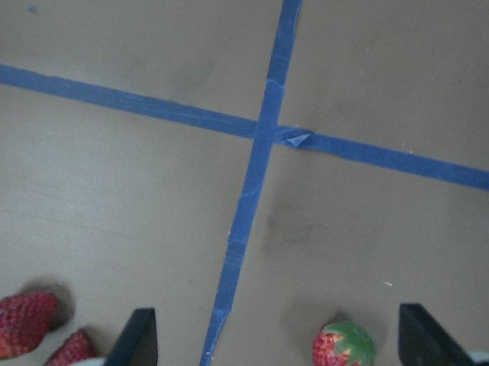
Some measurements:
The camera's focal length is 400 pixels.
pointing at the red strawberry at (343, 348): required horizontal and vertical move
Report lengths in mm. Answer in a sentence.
The horizontal and vertical correction to target the red strawberry at (343, 348) is 36 millimetres right and 32 millimetres down.
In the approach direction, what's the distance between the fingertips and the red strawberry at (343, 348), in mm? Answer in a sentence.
Only counting the approach direction, the red strawberry at (343, 348) is forward of the fingertip plane by 32 millimetres.
